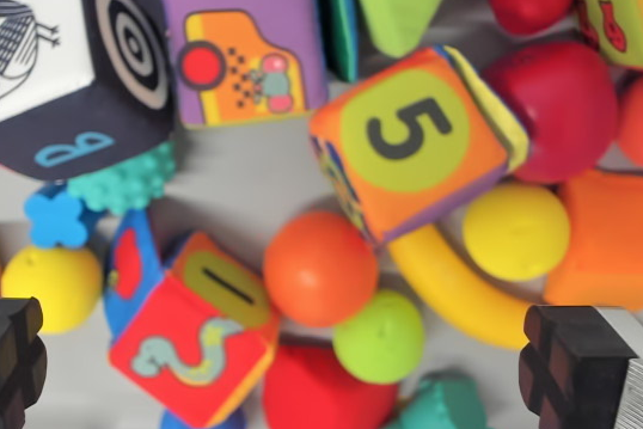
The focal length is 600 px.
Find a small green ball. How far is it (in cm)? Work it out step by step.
Location: (379, 344)
Opposite edges: (348, 370), (418, 312)
Size in pixels = sqrt((418 - 348)^2 + (370 - 312)^2) = 91 px
Real size ≈ 5.9 cm
Depth = focal length * real size / size in pixels = 600 * 5.9 / 91 = 38.9 cm
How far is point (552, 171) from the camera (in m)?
0.338
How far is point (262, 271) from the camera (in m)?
0.428
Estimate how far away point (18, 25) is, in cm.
27.2
